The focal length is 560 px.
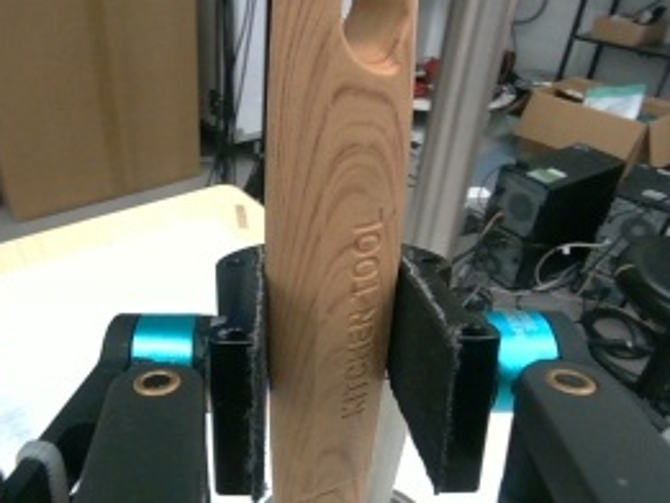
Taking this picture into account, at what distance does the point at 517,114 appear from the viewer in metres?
3.281

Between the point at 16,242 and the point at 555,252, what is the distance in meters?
1.489

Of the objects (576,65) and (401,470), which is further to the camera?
(576,65)

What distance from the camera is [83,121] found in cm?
182.9

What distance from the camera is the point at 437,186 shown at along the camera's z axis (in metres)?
0.203

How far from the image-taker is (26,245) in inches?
25.53

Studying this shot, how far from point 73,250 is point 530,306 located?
4.710 ft

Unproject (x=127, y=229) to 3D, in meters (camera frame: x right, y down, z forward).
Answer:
(-0.271, -0.028, 0.701)

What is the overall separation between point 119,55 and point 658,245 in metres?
1.635

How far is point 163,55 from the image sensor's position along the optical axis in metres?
1.926

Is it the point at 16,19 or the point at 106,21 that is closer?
the point at 16,19

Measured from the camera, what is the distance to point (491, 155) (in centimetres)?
281.5

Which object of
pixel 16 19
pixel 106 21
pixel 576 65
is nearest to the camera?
pixel 16 19

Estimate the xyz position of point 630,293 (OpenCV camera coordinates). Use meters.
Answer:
(0.543, 0.080, 1.103)

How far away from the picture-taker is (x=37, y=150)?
176.5 cm

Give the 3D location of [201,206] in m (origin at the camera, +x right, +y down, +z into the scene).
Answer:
(-0.190, -0.063, 0.777)

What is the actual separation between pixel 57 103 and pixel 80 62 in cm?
15.3

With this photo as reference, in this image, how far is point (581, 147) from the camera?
1.907 metres

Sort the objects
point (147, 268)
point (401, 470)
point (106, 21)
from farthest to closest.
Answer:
point (106, 21) > point (147, 268) > point (401, 470)

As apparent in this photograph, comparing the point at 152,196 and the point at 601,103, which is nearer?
the point at 152,196

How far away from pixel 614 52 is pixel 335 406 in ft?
11.417

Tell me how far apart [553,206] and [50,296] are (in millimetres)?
1437

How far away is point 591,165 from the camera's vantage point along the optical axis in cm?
177.2
